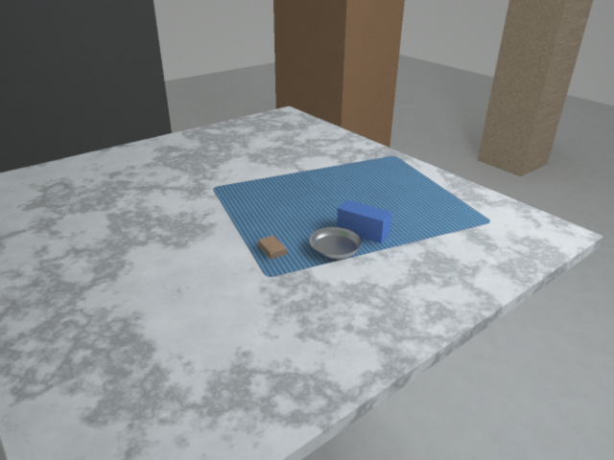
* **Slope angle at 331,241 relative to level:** 0 deg
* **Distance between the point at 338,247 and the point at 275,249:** 117 millimetres
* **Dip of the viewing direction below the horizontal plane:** 31 deg
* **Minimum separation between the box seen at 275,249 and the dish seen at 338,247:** 44 millimetres
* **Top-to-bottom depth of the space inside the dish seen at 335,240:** 13 millimetres
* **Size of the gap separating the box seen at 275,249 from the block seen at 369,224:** 127 millimetres
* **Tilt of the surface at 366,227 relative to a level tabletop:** 90 deg
